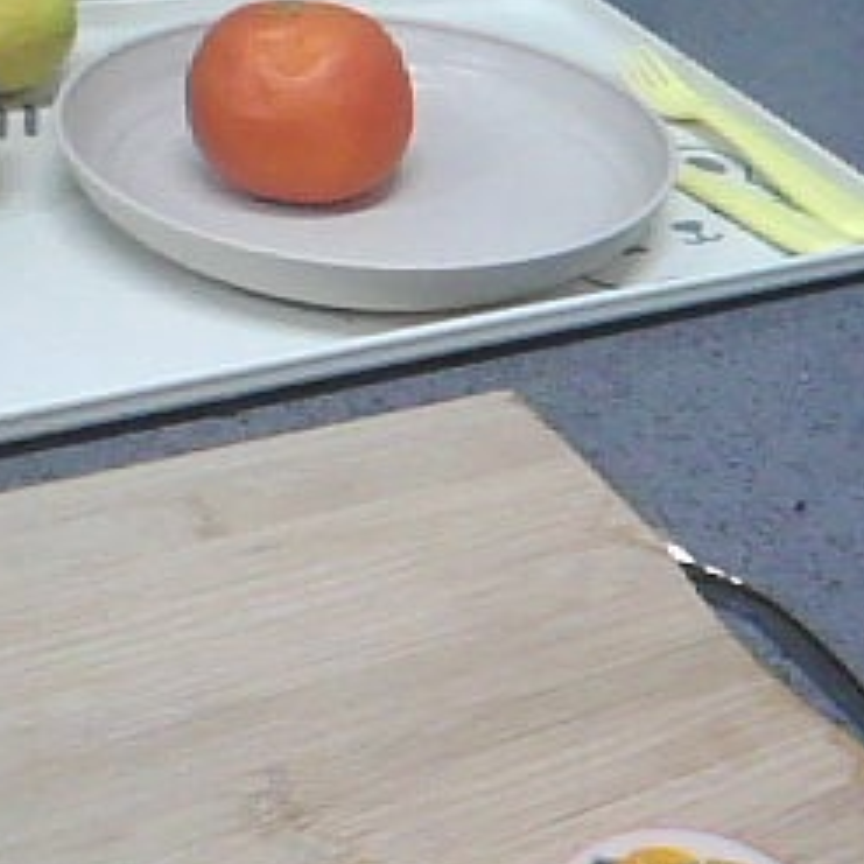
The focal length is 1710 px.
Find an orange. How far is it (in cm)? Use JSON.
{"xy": [302, 89], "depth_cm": 52.3}
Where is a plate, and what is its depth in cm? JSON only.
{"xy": [536, 173], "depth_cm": 61.5}
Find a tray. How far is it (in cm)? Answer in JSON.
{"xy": [15, 316], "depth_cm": 48.9}
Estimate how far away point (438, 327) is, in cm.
49.4
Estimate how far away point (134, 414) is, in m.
0.453
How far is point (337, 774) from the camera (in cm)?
34.4
